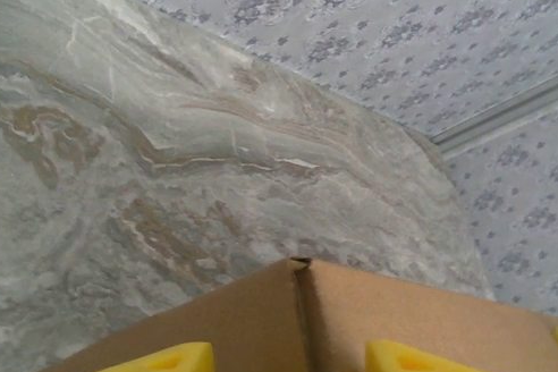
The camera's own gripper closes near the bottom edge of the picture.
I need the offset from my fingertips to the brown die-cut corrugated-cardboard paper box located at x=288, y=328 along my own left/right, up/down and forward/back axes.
You'd move 0.001 metres to the right, 0.002 metres up and 0.009 metres forward.
